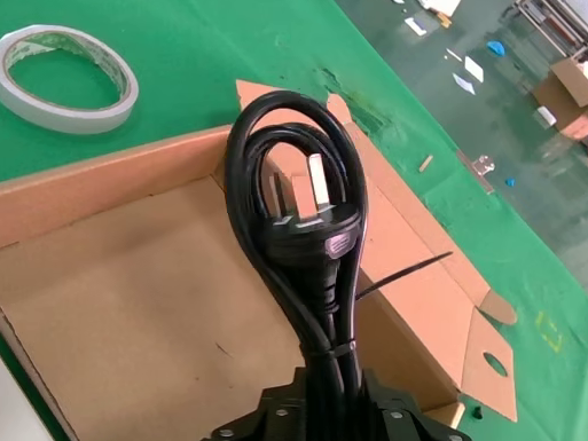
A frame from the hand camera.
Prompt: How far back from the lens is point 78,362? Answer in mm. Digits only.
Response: 230

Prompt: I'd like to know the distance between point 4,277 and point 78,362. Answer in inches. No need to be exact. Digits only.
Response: 2

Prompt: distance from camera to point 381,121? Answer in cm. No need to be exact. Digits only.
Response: 55

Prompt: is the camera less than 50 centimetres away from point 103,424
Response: yes

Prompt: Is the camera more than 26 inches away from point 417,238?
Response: no

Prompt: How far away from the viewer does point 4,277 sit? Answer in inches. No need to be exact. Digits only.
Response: 9

